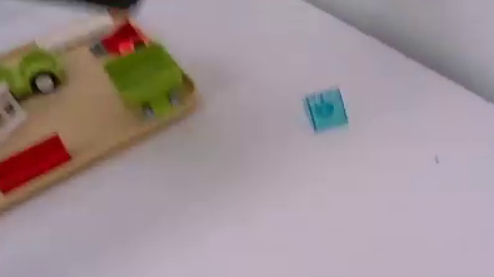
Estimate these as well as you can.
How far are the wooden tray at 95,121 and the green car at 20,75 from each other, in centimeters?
About 11.9 cm.
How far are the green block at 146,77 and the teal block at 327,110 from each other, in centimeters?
About 18.1 cm.
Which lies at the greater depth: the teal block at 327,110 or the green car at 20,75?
The green car.
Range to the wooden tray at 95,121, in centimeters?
About 50.2 cm.
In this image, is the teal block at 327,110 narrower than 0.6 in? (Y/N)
N.
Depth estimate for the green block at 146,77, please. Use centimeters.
About 48.4 cm.
